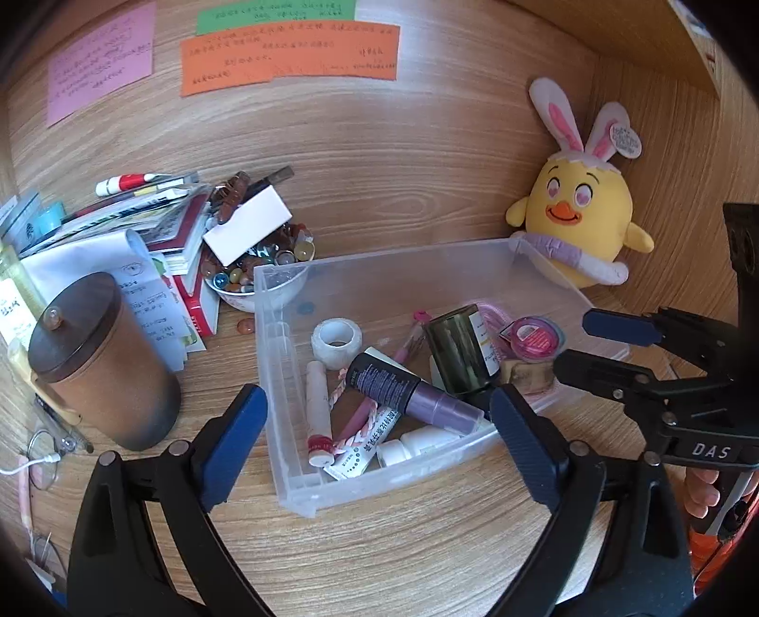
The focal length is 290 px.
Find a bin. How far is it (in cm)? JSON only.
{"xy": [474, 252], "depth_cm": 26.0}
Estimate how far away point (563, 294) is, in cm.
23.1
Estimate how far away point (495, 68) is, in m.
0.23
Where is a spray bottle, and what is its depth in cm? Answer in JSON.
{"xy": [408, 388], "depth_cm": 16.8}
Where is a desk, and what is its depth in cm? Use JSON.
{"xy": [427, 545], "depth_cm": 13.7}
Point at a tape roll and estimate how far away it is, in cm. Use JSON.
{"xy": [336, 340], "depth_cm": 23.6}
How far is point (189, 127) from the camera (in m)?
0.19
